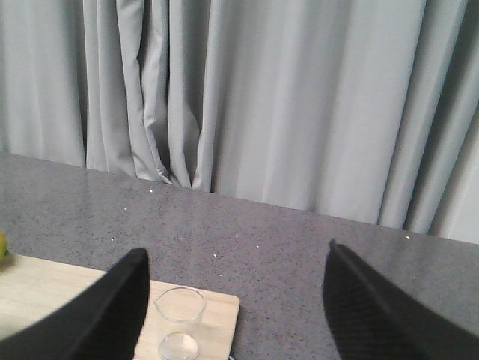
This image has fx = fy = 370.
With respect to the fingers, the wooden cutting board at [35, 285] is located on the left.
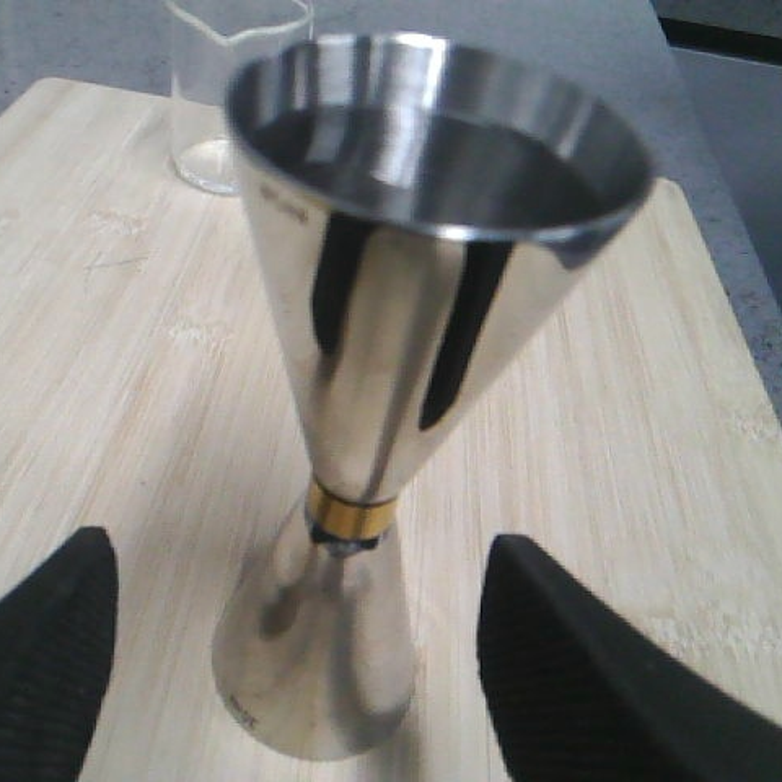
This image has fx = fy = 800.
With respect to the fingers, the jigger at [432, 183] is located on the right.
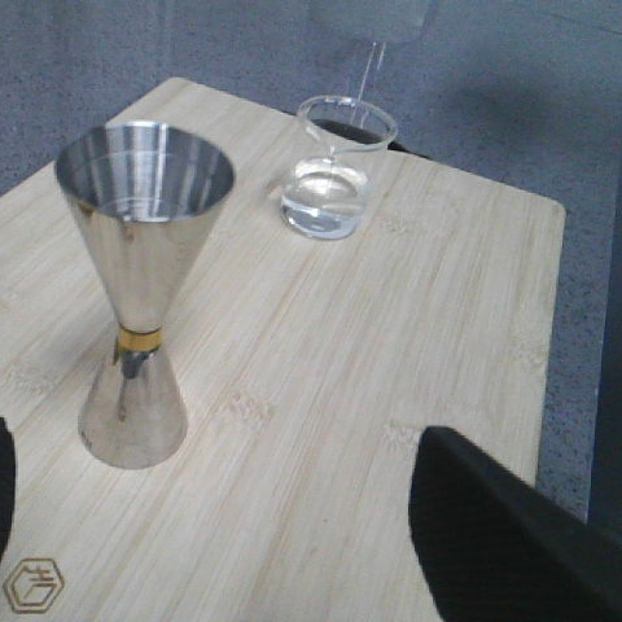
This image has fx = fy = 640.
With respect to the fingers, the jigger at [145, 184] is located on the left.
